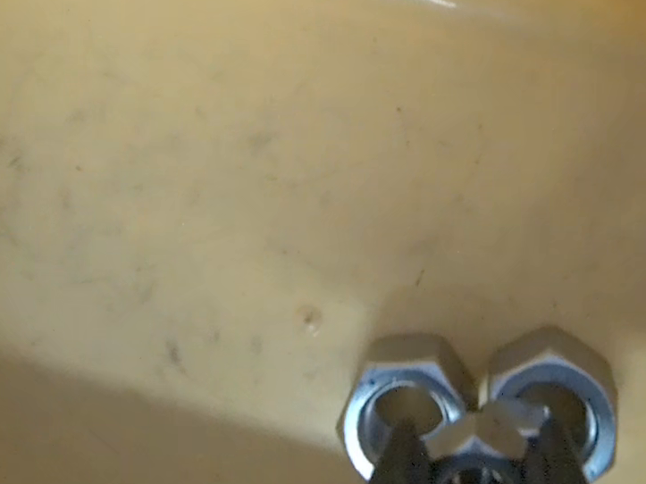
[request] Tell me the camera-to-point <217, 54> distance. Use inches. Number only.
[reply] 5
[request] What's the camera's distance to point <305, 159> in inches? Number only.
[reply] 5
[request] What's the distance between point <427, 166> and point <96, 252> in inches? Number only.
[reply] 3
